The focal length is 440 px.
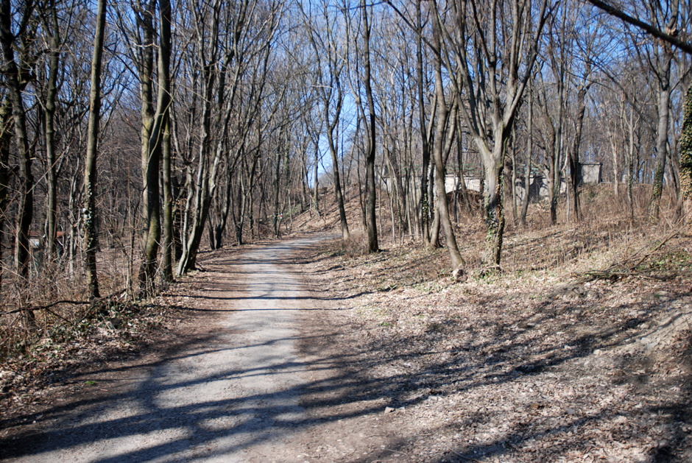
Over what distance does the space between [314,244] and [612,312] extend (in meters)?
23.7

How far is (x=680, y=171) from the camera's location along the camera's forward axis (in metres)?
8.95

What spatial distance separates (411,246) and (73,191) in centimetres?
1502

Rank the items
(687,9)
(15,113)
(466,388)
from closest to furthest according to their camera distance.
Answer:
(466,388) → (15,113) → (687,9)

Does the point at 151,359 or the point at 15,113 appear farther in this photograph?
the point at 15,113

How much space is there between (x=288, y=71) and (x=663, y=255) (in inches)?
945

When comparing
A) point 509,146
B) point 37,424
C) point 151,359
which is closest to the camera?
point 37,424

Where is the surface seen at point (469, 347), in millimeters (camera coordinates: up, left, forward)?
(-1670, -1782, 6359)

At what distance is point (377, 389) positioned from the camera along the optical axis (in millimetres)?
5160

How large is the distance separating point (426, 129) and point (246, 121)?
10.6 meters

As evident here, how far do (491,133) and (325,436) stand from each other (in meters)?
17.2

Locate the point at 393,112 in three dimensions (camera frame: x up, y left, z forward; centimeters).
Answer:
(663, -264, 2448)

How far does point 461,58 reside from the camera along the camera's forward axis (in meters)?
9.95

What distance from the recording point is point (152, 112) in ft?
37.0

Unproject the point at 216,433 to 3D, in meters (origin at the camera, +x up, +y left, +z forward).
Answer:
(-1.86, 1.19, 4.04)

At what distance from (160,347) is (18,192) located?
10.0 feet

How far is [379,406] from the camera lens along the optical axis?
4.69 m

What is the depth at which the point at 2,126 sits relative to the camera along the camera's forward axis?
8.05m

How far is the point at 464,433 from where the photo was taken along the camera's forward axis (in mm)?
3984

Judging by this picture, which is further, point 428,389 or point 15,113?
point 15,113

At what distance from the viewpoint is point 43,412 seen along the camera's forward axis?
14.2 ft

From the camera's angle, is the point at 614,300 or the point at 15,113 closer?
the point at 614,300

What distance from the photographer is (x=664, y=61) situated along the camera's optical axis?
48.0 ft
